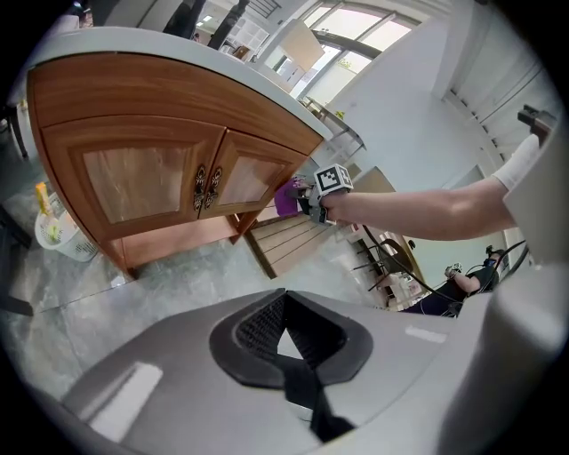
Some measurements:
Distance of the cloth at 286,198 from the lens?
A. 0.4 m
B. 0.2 m
Answer: A. 0.4 m
If I'm looking through this camera, how far away is the point at 372,253?
A. 2.2 m
B. 1.1 m
Answer: A. 2.2 m
Okay, how far behind the point at 175,198 does the point at 404,259 sit?
A. 0.7 m
B. 2.5 m
C. 1.7 m
D. 1.1 m
Answer: D. 1.1 m
Could you estimate how far the point at 347,124 is from the camera?
A. 14.7 m
B. 1.4 m
C. 6.8 m
D. 3.1 m
Answer: B. 1.4 m
What distance is the point at 224,284 from the camera at?
A. 0.7 m
B. 1.1 m
Answer: A. 0.7 m
depth of the point at 364,275
A. 1.0 m
B. 0.5 m
C. 3.4 m
D. 1.9 m
Answer: D. 1.9 m
Judge whether the point at 398,258 lies more than 3 m away from the camera.
A. No
B. Yes
Answer: A. No
Judging from the image, how far is the cloth at 286,198 from the point at 364,275?
A. 2.1 m
B. 0.9 m
C. 1.3 m
Answer: A. 2.1 m
